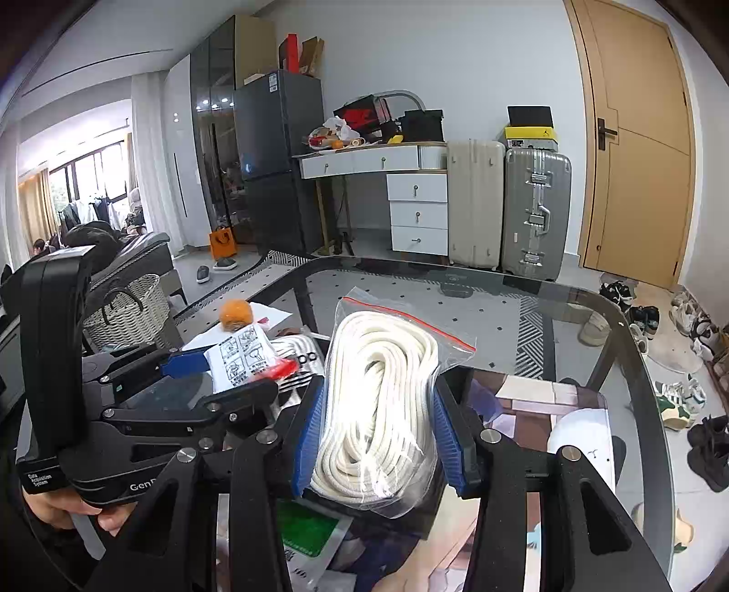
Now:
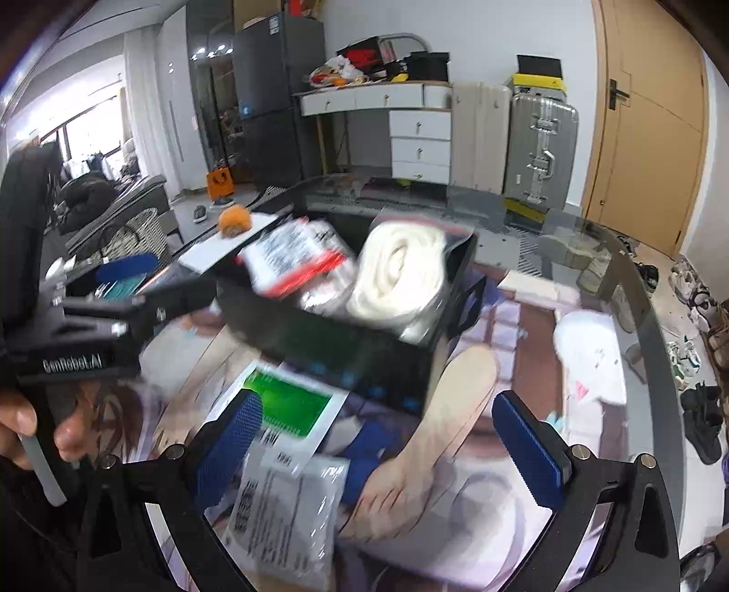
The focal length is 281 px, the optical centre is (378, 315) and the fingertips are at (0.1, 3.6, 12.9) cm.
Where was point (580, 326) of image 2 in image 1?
[576, 428]
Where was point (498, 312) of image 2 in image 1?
[495, 426]
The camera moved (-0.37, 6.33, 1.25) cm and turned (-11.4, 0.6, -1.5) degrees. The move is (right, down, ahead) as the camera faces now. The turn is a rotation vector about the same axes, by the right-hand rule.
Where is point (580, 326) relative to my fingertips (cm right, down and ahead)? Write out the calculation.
Same point in image 1: (576, 428)
Lens distortion: too large to triangulate
Depth by eye ≈ 21.7 cm
Right of the camera ≈ 19.4 cm
Down from the camera ≈ 1.0 cm
From the fingertips = (right, down, depth) - fingertips = (19.4, 1.0, 21.7) - (0.1, 3.6, 12.9) = (19.3, -2.6, 8.8) cm
Would the fingertips close on that exact spot? no
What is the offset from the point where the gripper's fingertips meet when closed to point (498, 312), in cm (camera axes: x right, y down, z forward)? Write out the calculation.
Same point in image 1: (495, 426)
Lens distortion: too large to triangulate
Depth by eye ≈ 23.9 cm
Right of the camera ≈ 11.0 cm
Down from the camera ≈ -0.3 cm
From the fingertips = (right, down, depth) - fingertips = (11.0, -0.3, 23.9) - (0.1, 3.6, 12.9) = (10.9, -3.9, 11.0) cm
Would the fingertips close on that exact spot? no
